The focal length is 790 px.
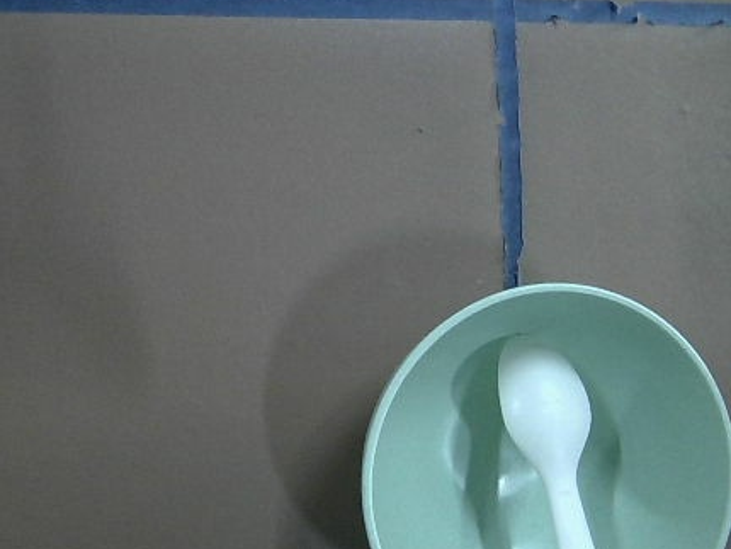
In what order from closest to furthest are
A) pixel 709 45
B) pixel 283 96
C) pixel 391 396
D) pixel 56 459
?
1. pixel 391 396
2. pixel 56 459
3. pixel 283 96
4. pixel 709 45

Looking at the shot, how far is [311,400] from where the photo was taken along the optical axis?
30.9 cm

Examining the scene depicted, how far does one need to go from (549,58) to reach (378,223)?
0.101 metres

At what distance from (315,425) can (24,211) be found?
13.7 cm

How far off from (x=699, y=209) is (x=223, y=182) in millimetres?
202

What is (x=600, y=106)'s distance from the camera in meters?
0.341

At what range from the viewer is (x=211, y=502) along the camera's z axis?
298 millimetres

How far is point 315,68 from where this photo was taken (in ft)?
1.035

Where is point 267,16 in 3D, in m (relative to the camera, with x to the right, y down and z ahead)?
(-0.038, -0.100, 0.312)

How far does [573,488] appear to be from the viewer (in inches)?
11.34

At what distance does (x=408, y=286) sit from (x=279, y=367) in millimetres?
61

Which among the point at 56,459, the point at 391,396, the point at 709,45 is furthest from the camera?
the point at 709,45

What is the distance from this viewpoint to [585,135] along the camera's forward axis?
339 mm

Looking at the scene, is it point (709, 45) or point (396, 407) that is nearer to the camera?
point (396, 407)

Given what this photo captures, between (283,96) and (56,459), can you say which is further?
(283,96)

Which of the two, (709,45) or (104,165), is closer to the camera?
(104,165)

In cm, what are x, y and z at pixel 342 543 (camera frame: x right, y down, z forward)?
(-0.9, 10.6, 30.8)

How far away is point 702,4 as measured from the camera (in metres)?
0.353

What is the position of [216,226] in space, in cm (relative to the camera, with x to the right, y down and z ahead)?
(-5.7, -1.8, 30.4)

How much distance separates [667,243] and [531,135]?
7.5 cm

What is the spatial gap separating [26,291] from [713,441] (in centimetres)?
25.7

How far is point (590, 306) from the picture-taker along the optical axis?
283 mm

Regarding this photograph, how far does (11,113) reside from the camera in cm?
29.0
